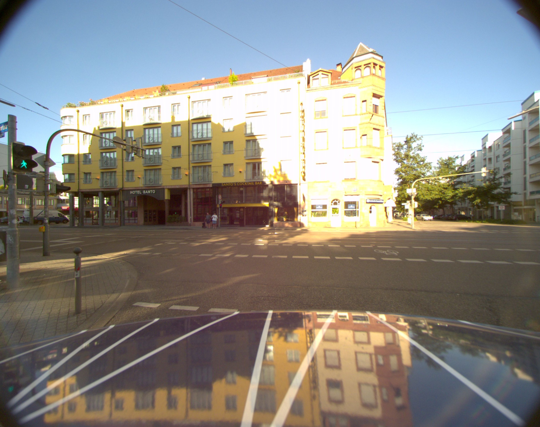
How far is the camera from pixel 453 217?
48.1 m

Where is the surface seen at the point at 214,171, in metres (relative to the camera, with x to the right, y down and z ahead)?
(-6.90, -5.34, 23.16)

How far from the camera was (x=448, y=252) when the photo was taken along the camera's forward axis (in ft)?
24.7

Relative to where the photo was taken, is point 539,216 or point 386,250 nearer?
point 386,250

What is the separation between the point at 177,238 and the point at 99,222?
2695cm

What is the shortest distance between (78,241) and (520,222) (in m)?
50.7

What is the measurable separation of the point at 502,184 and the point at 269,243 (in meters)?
54.7

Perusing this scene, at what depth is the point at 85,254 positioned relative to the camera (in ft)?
27.7

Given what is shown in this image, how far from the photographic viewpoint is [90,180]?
26761mm

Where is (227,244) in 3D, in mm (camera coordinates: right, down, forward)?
(-2321, 1546, 10076)

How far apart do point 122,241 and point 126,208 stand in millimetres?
21668

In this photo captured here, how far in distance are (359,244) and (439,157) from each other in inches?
3038

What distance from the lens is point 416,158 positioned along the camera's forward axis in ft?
148

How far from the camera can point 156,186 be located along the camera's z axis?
24565 mm

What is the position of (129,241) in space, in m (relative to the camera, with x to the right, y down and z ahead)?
(-8.73, 1.61, 11.73)

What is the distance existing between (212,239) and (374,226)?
1779cm

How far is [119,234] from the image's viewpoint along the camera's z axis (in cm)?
1582

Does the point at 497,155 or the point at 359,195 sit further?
the point at 497,155

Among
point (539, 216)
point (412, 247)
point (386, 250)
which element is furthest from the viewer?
point (539, 216)

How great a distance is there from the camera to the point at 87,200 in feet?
94.5

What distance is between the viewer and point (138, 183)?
2517 centimetres

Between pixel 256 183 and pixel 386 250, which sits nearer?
pixel 386 250

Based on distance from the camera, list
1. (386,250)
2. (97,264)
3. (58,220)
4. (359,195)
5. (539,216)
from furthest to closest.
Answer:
(58,220)
(539,216)
(359,195)
(386,250)
(97,264)
